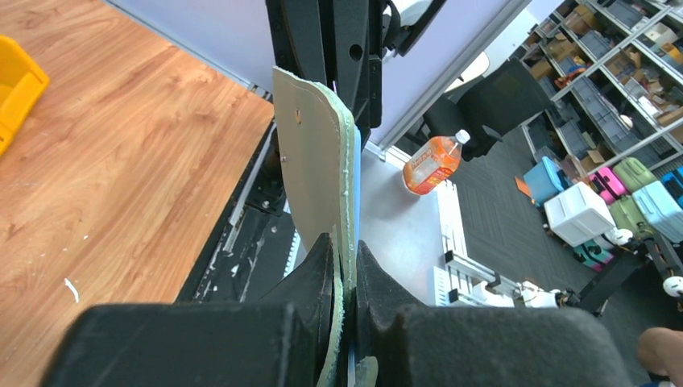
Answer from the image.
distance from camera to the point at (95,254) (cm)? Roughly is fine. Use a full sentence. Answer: In camera coordinates, the point at (95,254) has a depth of 44 centimetres.
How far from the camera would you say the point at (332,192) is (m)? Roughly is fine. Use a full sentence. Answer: The point at (332,192) is at a depth of 0.12 metres.
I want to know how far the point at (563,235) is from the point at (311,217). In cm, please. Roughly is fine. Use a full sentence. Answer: The direct distance between the point at (563,235) and the point at (311,217) works out to 376 centimetres.
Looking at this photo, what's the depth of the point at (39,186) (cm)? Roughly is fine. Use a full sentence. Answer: Measured from the camera, the point at (39,186) is 45 centimetres away.
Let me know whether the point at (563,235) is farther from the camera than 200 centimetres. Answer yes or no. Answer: yes
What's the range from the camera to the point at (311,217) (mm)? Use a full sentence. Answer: The point at (311,217) sits 156 millimetres from the camera.
